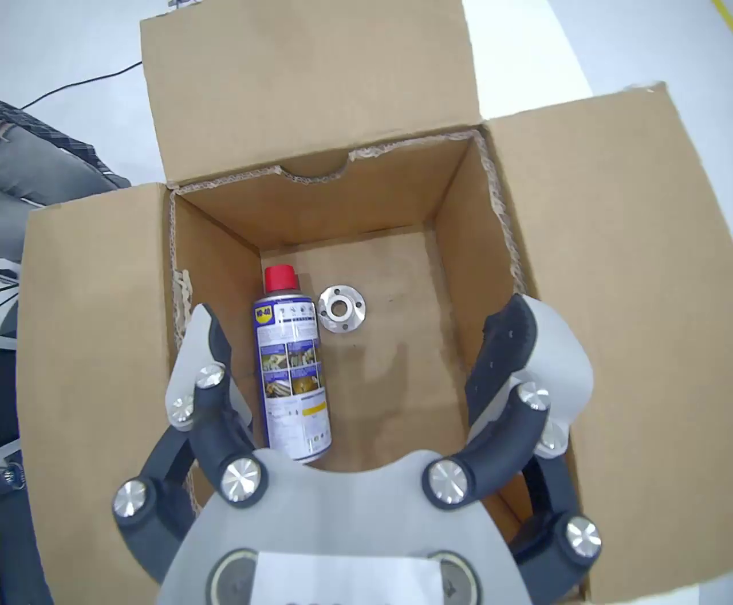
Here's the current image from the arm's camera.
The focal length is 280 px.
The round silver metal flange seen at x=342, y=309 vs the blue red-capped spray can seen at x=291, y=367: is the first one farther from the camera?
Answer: Yes.
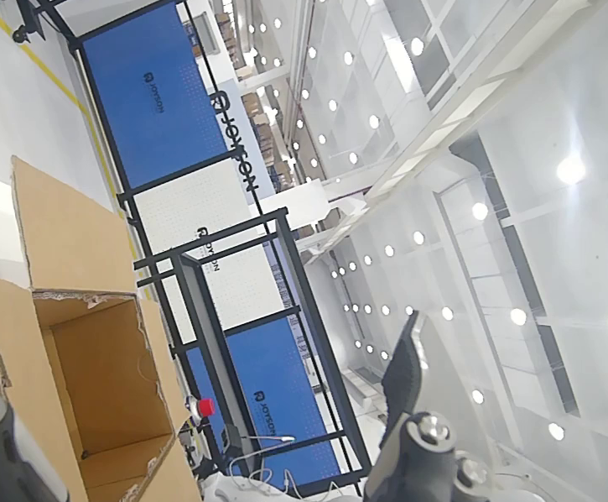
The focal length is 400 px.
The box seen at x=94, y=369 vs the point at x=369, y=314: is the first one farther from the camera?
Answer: No.
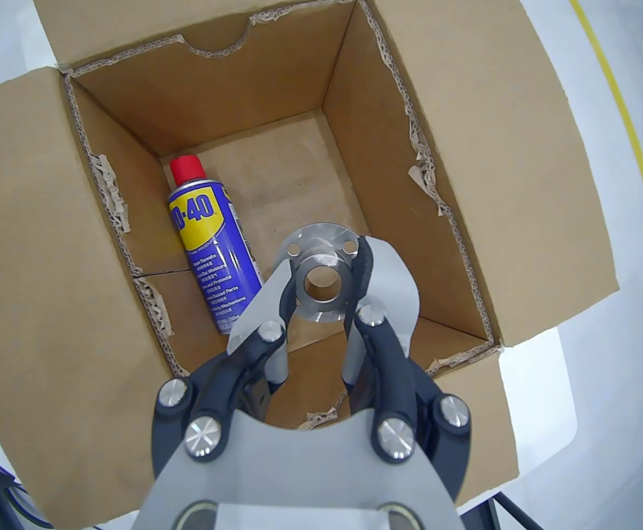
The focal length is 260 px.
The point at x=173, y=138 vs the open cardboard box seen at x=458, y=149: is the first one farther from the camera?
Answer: Yes.
